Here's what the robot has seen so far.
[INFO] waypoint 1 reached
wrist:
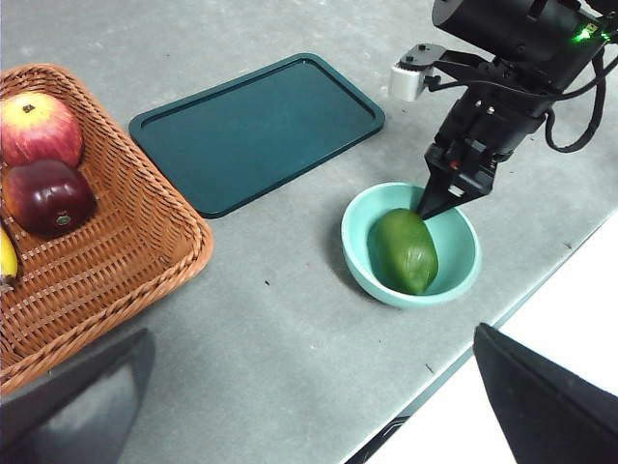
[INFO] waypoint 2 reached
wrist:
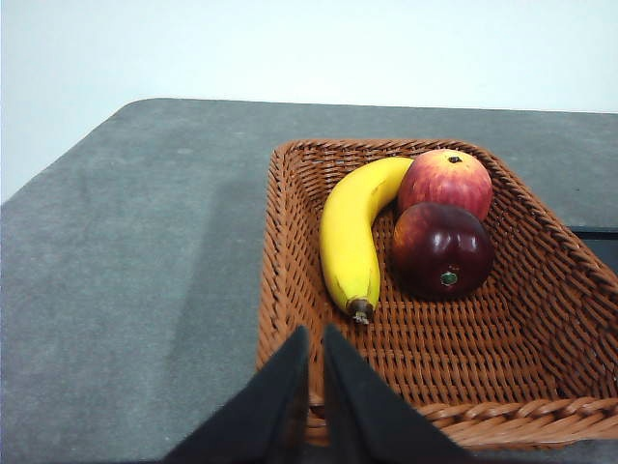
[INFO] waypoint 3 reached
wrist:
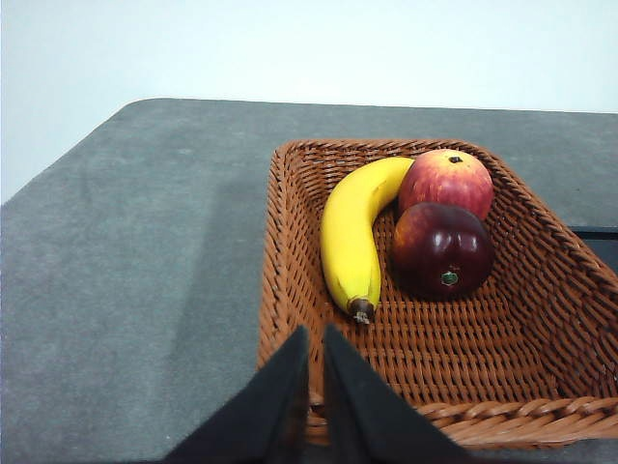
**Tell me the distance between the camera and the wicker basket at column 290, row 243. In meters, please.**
0.262

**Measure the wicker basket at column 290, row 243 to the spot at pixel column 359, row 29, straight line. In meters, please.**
0.495

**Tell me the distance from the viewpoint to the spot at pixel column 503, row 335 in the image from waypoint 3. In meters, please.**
0.273

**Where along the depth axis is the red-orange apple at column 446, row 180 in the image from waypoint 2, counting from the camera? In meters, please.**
0.317

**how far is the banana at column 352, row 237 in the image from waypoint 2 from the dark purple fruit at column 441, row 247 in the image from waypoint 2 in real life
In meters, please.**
0.058

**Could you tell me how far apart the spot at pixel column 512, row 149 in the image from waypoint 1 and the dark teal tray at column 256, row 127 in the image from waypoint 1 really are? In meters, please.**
0.274

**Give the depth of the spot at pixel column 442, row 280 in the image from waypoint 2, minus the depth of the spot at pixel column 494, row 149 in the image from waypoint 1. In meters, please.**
-0.094

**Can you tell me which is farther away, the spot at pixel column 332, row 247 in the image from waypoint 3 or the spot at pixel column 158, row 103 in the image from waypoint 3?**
spot at pixel column 158, row 103 in the image from waypoint 3

